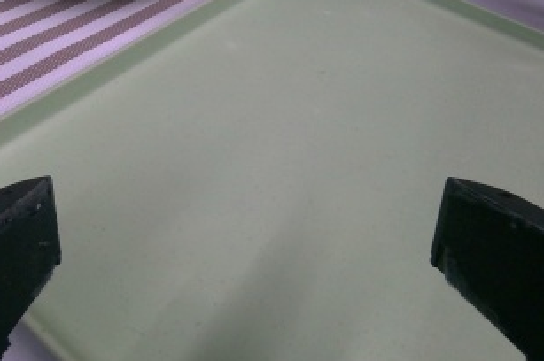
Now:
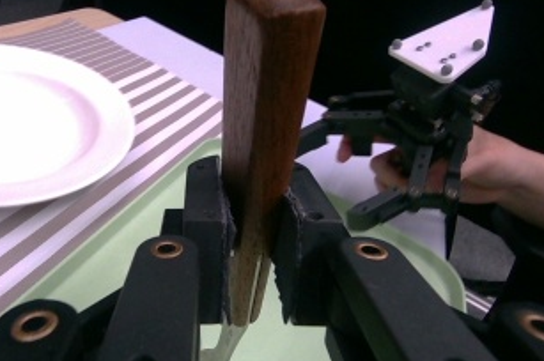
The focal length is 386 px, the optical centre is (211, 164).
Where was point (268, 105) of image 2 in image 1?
moved
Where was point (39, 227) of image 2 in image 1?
[139, 11]
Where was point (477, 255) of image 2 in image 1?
out of view
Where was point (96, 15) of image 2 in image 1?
out of view
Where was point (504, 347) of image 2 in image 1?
on the gripper
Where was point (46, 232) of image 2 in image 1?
[146, 15]
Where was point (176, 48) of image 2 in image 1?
out of view
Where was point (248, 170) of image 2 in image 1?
moved
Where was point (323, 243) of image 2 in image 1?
on the gripper
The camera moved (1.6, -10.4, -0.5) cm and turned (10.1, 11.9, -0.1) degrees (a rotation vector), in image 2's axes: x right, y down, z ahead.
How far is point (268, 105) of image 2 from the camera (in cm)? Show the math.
In image 1: it moved, so can't triangulate
Estimated depth ≈ 7.0 cm
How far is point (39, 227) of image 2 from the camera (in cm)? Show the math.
In image 1: (139, 11)
Lens distortion: small
Without the rotation = (139, 11) rotated by (-10.1, -11.9, 0.1) degrees = (58, 79)
Disparity in y = 79 - 227 = -148 px
Pixels from centre = 79 - 164 = -85 px
Depth = (focal length × move down - pixels from centre × move ahead) / disparity = (386 × (-10.4) - (-85) × (-0.5)) / (-148) = (-4014.4 - 42.5) / (-148) = -4056.9 / (-148) = 27.4 cm
